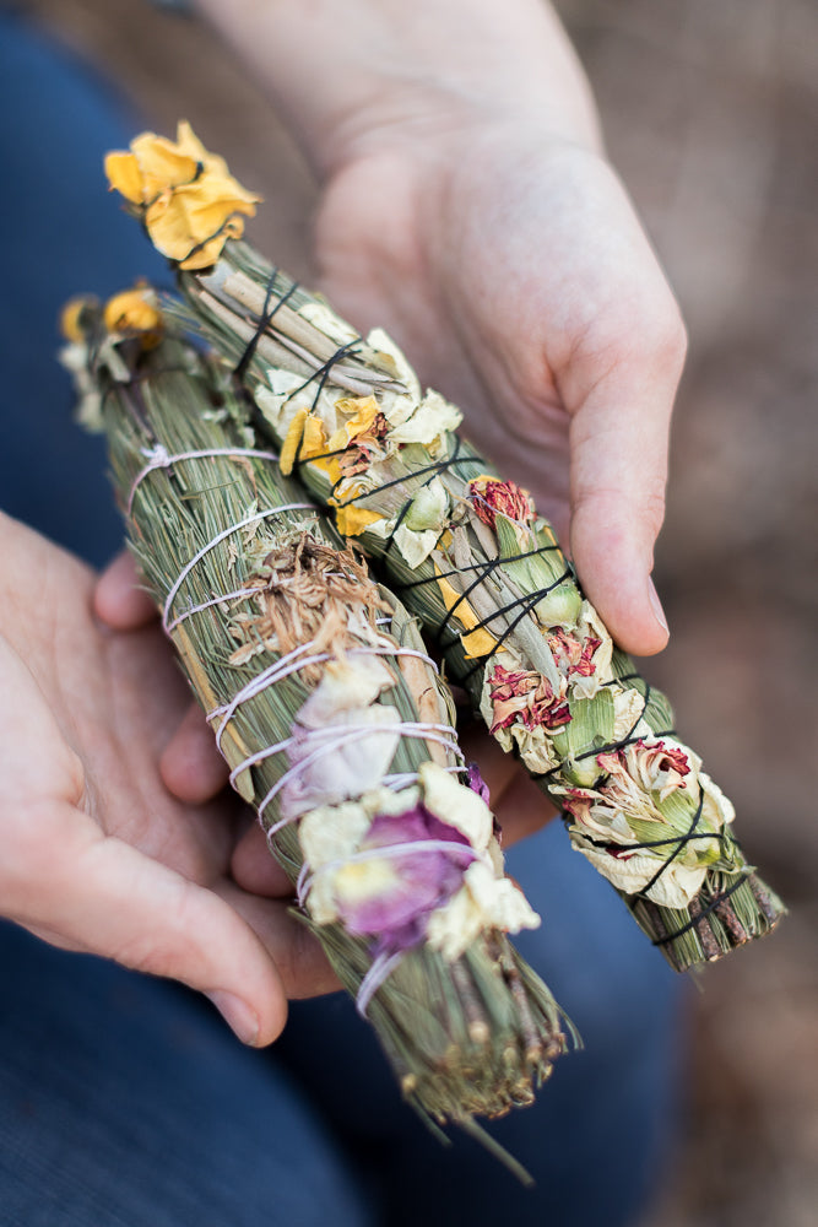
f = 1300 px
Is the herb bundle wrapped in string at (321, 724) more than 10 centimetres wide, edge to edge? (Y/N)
N.
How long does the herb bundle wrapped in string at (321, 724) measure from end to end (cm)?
18.0 centimetres.
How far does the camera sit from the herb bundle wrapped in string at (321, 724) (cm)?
25.7 centimetres.
